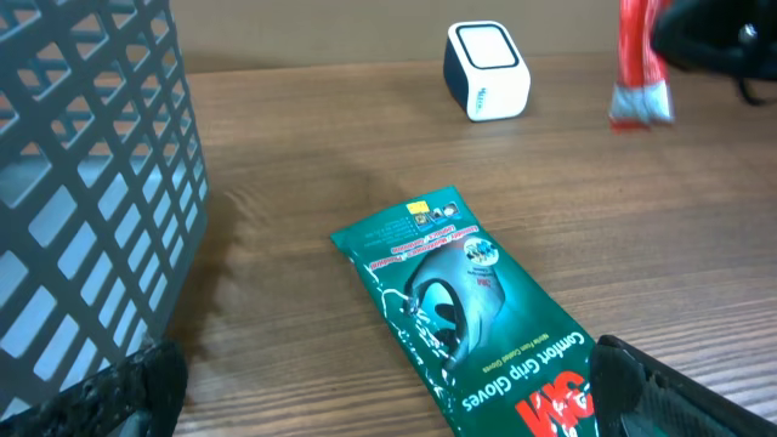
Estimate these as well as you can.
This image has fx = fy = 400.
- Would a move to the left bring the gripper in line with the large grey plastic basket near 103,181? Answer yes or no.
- yes
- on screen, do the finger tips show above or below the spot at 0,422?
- In the image, the finger tips are above the spot at 0,422.
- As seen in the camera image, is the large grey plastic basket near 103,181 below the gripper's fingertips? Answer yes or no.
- No.
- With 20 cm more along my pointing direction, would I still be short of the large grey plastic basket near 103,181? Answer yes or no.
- no
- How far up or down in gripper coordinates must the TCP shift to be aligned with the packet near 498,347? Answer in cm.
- Go 13.8 cm down.
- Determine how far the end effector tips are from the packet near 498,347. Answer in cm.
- Around 21.6 cm to the packet near 498,347.
